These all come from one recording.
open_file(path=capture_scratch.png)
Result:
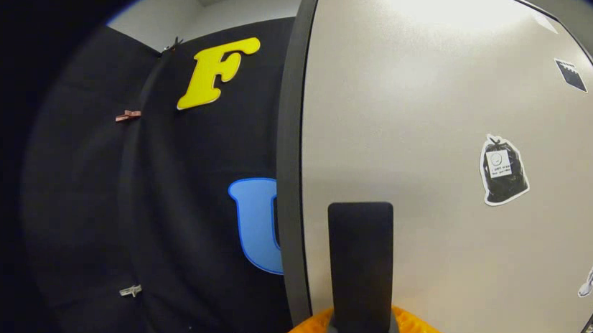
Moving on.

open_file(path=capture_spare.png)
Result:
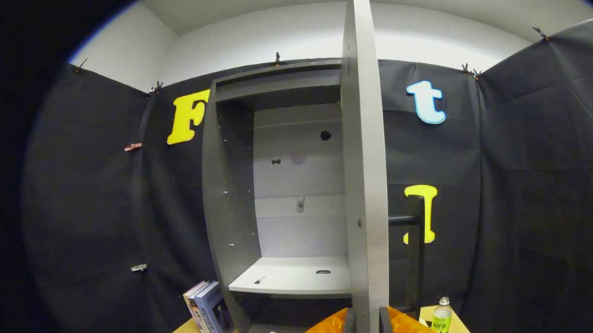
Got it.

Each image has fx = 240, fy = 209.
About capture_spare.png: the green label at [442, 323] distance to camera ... 43.6 centimetres.
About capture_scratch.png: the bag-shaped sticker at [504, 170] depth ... 11.7 centimetres.
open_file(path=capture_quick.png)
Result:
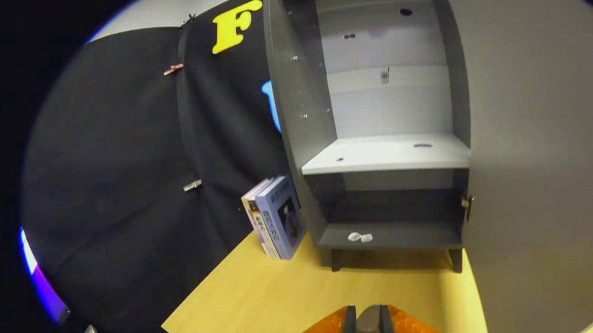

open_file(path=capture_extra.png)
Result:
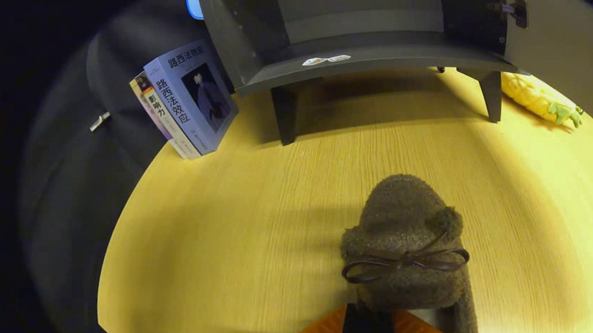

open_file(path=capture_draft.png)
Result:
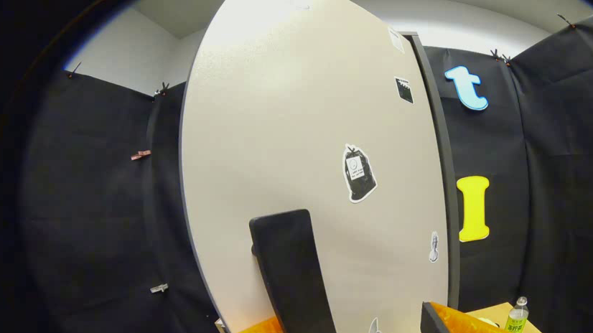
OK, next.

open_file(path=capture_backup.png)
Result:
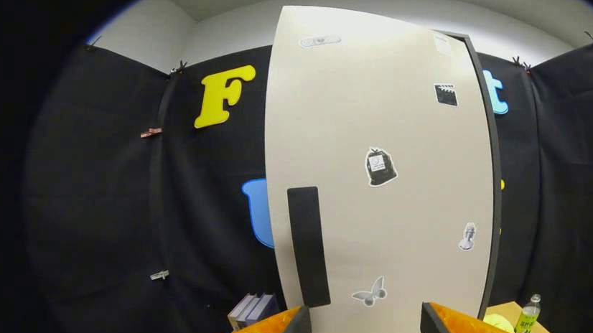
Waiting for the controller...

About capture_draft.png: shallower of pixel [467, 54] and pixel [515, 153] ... Pixel [515, 153].
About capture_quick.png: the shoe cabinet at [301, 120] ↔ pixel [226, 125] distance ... 57.9 centimetres.
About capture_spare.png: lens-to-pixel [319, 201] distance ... 74.5 centimetres.
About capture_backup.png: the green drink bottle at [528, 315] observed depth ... 25.6 centimetres.
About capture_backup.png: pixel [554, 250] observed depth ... 49.3 centimetres.
